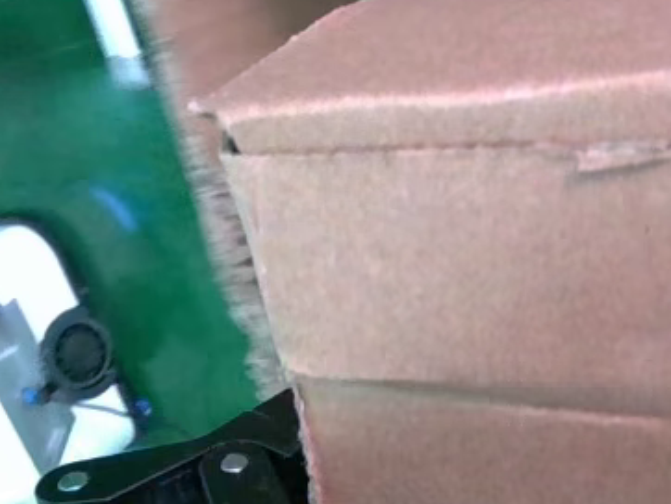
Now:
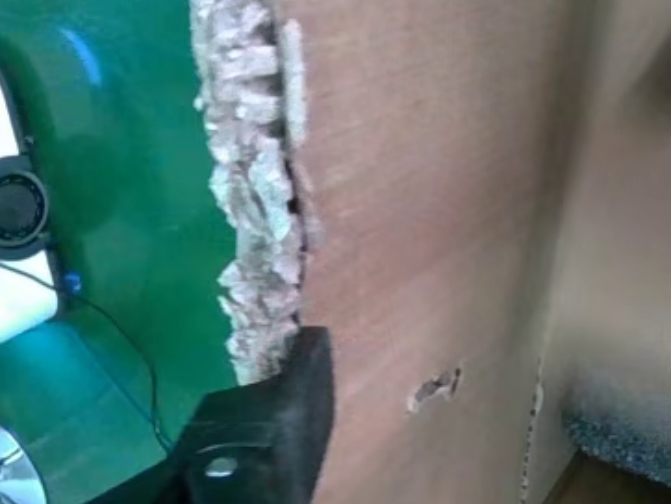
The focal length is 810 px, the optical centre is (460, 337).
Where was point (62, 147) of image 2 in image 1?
[111, 291]
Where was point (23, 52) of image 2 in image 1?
[66, 218]
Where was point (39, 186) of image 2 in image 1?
[99, 329]
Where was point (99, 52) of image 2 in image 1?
[128, 204]
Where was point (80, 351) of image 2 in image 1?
hidden
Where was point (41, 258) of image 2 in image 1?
[113, 391]
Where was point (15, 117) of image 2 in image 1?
[69, 274]
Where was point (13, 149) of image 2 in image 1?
[73, 302]
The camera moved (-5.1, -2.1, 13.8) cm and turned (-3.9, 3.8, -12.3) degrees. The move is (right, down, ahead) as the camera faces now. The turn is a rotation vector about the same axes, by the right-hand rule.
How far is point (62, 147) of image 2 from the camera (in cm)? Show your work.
In image 1: (111, 291)
Lens distortion: small
Corrected for the turn = (111, 291) rotated by (3.9, -3.8, 12.3) degrees = (67, 151)
Shift in x = 67 - 62 = 5 px, too small to triangulate
Depth by eye ≈ 169.6 cm
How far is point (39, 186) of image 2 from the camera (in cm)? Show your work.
In image 1: (99, 329)
Lens distortion: small
Corrected for the turn = (99, 329) rotated by (3.9, -3.8, 12.3) degrees = (47, 187)
Shift in x = 47 - 39 = 8 px, too small to triangulate
Depth by eye ≈ 170.8 cm
